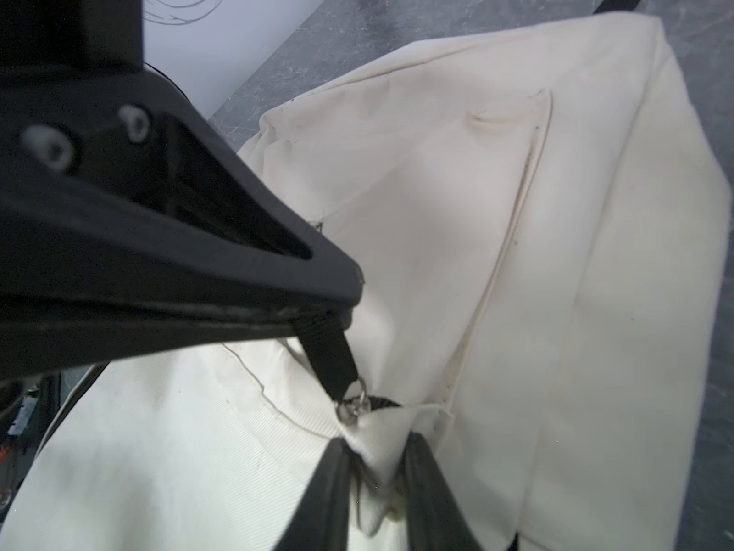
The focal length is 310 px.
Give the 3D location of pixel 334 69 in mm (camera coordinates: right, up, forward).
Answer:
(-43, 262, 419)

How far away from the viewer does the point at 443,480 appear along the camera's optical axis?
0.07 m

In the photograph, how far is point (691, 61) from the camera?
206 millimetres

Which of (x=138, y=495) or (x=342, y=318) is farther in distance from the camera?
(x=138, y=495)

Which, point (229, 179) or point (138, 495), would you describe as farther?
point (138, 495)

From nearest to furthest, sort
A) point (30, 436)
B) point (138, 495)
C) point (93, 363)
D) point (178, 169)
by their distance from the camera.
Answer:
point (93, 363), point (178, 169), point (138, 495), point (30, 436)

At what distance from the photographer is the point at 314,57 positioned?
18.23 inches

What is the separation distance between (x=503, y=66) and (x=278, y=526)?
235 millimetres

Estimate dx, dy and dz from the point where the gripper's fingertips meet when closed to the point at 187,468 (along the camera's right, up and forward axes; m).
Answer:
(-0.094, -0.041, 0.064)

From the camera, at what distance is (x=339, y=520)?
0.07m

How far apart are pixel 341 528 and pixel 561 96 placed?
0.17 meters

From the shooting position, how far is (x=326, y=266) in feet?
0.25

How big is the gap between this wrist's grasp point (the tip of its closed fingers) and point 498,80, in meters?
0.17

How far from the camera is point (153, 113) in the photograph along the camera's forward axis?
0.07 meters

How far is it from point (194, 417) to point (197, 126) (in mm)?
147

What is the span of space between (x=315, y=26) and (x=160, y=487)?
59.9cm

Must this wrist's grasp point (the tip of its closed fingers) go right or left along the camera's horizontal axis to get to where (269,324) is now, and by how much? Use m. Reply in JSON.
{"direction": "left", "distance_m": 0.026}

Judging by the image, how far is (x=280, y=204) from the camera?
0.08 m

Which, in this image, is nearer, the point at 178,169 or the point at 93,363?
the point at 93,363

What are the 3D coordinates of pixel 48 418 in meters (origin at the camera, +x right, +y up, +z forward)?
(-0.340, -0.143, 0.339)

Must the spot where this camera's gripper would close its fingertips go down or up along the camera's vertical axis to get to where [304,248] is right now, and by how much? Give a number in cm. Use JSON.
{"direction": "up", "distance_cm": 5.7}

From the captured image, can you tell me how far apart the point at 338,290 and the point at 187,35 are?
64.8cm

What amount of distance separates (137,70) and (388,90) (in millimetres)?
179

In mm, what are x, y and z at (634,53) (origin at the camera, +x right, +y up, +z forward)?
(115, 89, 128)

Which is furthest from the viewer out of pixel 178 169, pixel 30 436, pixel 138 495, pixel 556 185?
pixel 30 436

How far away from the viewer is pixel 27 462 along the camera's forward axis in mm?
307

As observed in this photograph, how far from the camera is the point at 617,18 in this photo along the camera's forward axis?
13.5cm
